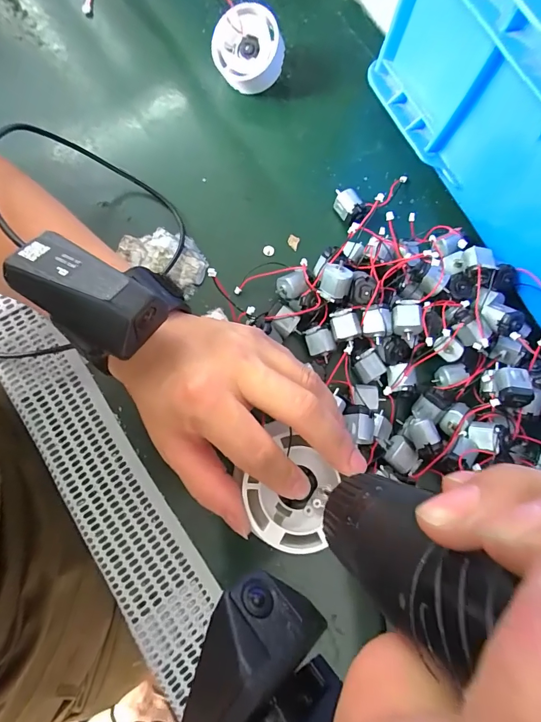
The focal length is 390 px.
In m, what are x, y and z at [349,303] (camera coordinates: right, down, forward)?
(0.053, -0.039, 0.259)

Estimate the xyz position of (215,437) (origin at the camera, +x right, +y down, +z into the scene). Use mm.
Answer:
(-23, 31, 166)

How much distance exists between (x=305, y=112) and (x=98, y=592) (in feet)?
1.368

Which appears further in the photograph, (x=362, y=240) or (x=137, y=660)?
(x=137, y=660)

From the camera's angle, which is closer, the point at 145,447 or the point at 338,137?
the point at 145,447

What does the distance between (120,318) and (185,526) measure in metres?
0.157

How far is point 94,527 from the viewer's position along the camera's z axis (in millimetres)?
251

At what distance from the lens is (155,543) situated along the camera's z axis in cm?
25.4

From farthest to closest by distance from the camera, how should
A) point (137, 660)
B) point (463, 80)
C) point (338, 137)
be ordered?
point (137, 660)
point (338, 137)
point (463, 80)

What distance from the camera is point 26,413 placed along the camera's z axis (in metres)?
0.261

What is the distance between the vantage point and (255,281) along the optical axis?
28.5 centimetres

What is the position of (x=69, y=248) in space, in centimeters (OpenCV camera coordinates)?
(-9.3, -5.2, 17.9)

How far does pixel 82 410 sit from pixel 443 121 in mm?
325

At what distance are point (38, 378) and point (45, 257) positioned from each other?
12.1 cm

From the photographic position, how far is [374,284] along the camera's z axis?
0.249 m

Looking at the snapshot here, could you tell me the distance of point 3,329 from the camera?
27.1 cm

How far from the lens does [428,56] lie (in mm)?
257

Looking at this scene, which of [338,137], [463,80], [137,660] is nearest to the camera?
[463,80]

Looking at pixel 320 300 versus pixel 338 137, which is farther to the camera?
pixel 338 137

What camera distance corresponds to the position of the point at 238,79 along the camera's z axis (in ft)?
1.004

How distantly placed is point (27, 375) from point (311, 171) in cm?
26.3

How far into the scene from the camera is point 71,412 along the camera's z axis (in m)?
0.265

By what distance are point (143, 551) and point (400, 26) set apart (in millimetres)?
401
